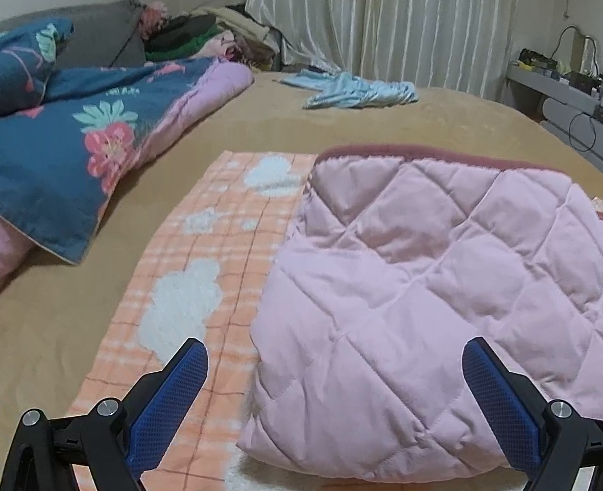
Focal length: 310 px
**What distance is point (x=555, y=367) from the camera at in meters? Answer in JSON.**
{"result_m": 0.145}

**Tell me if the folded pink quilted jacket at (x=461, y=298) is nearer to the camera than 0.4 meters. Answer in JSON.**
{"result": true}

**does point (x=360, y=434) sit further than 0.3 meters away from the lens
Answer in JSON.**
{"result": false}

